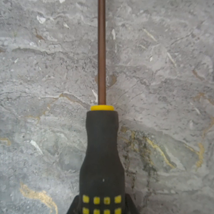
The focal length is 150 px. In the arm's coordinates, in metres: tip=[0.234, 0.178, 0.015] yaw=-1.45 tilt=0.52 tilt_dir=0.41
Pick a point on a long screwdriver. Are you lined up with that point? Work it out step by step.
Long screwdriver: pixel (101, 149)
Spot straight below the gripper: (100, 198)
Gap right in the image ≈ 0.005 m
Gap up in the image ≈ 0.036 m
Image right, in the arm's axes = (cos(yaw), sin(yaw)) = (cos(-1.45), sin(-1.45)) = (0.121, -0.993)
Image up, in the arm's axes = (-sin(yaw), cos(yaw)) = (0.993, 0.121)
Move = gap right × image right + gap up × image up = 0.005 × (0.121, -0.993) + 0.036 × (0.993, 0.121) = (0.036, -0.001) m
Goal = tip + move = (0.234, 0.178) + (0.036, -0.001) = (0.270, 0.177) m
Distance to move = √(0.036² + (-0.001)²) = 0.036 m
Lined up (within 0.02 m)? 0.036 ≥ 0.02, so no
